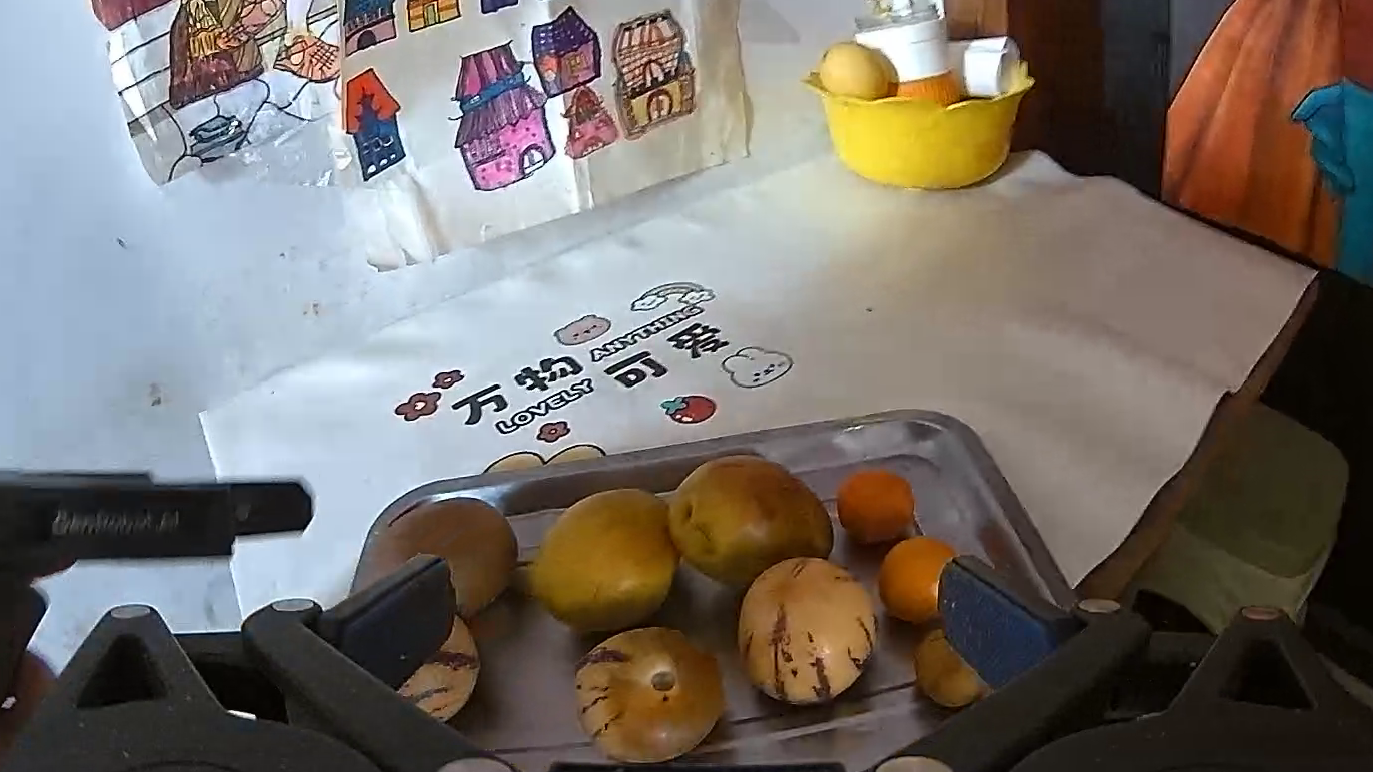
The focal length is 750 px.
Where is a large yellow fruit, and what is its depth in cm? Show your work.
Pixel: (606, 561)
Edges: (570, 625), (649, 493)
Apparent size = √((649 − 570)² + (625 − 493)²) = 154 px
Physical size ≈ 6.3 cm
Distance = focal length × physical size ÷ apparent size = 750 × 6.3 ÷ 154 = 30.7 cm
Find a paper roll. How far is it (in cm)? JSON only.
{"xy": [985, 64], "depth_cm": 60.6}
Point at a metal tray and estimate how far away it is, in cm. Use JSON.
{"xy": [517, 715], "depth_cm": 27.2}
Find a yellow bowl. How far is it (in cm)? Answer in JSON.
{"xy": [890, 141], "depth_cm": 60.2}
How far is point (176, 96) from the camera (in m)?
0.40
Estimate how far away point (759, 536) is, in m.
0.27
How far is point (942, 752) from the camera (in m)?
0.06
